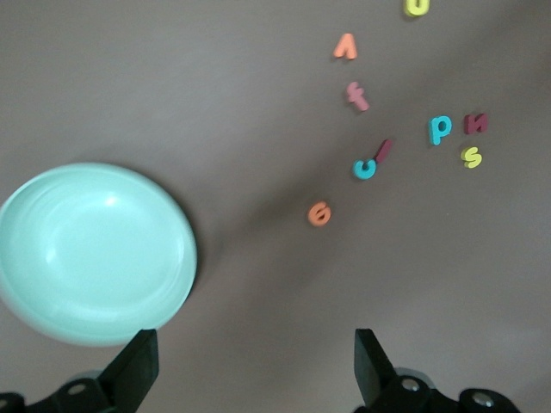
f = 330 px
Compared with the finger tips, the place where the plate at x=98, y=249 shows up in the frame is higher.
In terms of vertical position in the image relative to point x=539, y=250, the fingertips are further down.
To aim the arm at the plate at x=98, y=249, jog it 7.3 inches to the left and 0.1 inches up.
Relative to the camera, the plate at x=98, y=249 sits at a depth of 14.2 inches.
